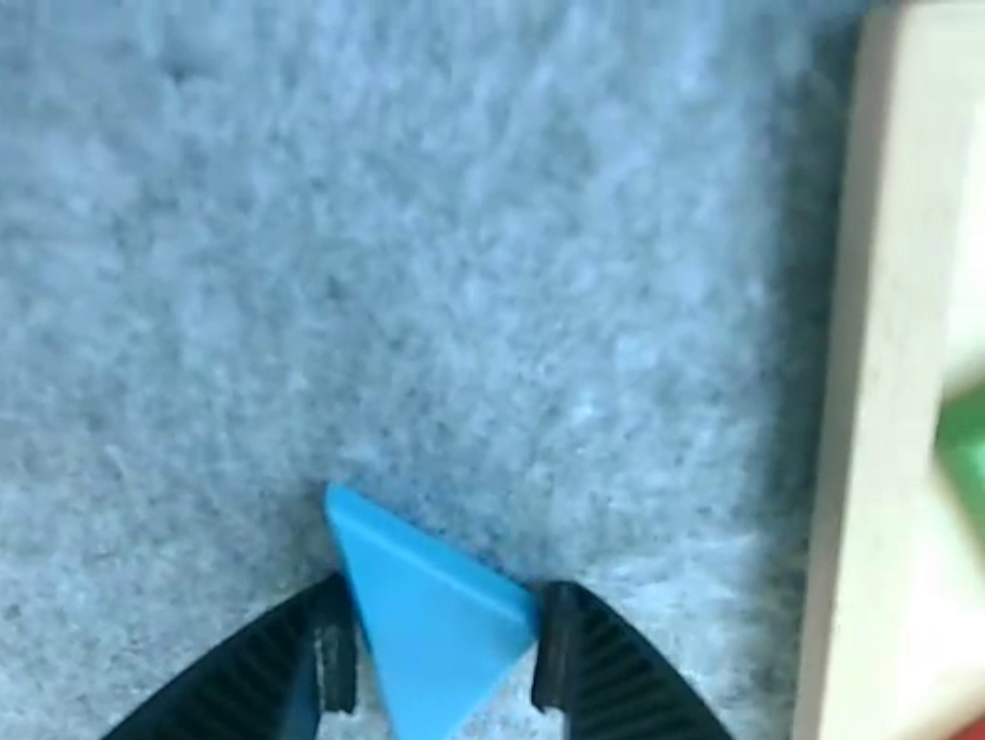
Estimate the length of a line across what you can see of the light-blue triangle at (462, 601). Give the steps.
Actual size ≈ 2.2 cm
Endpoints: (364, 632), (519, 584)
Apparent size = sqrt((519 - 364)^2 + (632 - 584)^2) = 162 px
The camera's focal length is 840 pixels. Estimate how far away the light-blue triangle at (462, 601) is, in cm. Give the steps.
Distance from the camera = focal length * actual size / apparent size = 840 * 2.2 / 162 = 11.4 cm
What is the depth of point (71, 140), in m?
0.094
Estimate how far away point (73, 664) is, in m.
0.126
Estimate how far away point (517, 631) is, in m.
0.111
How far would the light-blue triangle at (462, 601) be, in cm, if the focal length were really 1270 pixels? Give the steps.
Distance from the camera = focal length * actual size / apparent size = 1270 * 2.2 / 162 = 17.2 cm
